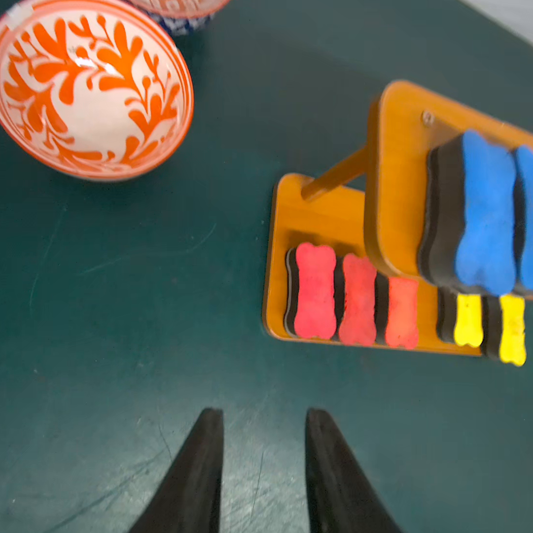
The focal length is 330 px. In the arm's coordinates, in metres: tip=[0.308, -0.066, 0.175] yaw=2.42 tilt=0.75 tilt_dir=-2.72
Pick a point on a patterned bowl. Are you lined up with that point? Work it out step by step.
Patterned bowl: at (84, 70)
Spot straight below the gripper: (186, 361)
Error right in the picture ≈ -0.082 m
Error up in the picture ≈ 0.189 m
Picture right, in the arm's axes = (cos(yaw), sin(yaw)) = (cos(2.42), sin(2.42)) = (-0.751, 0.661)
Picture up, in the arm's axes = (-sin(yaw), cos(yaw)) = (-0.661, -0.751)
Move = error right · picture right + error up · picture up = -0.082 · (-0.751, 0.661) + 0.189 · (-0.661, -0.751) = (-0.063, -0.196) m
New position = tip + move = (0.308, -0.066) + (-0.063, -0.196) = (0.245, -0.262) m
Length of the move = √((-0.063)² + (-0.196)²) = 0.206 m
Lined up (within 0.02 m)? 0.206 ≥ 0.02, so no
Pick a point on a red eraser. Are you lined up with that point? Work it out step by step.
Red eraser: at (311, 260)
Spot straight below the gripper: (186, 361)
Error right in the picture ≈ 0.092 m
Error up in the picture ≈ 0.073 m
Picture right, in the arm's axes = (cos(yaw), sin(yaw)) = (cos(2.42), sin(2.42)) = (-0.751, 0.661)
Picture up, in the arm's axes = (-sin(yaw), cos(yaw)) = (-0.661, -0.751)
Move = error right · picture right + error up · picture up = 0.092 · (-0.751, 0.661) + 0.073 · (-0.661, -0.751) = (-0.117, 0.006) m
New position = tip + move = (0.308, -0.066) + (-0.117, 0.006) = (0.191, -0.060) m
Length of the move = √((-0.117)² + 0.006²) = 0.117 m
Lined up (within 0.02 m)? 0.117 ≥ 0.02, so no
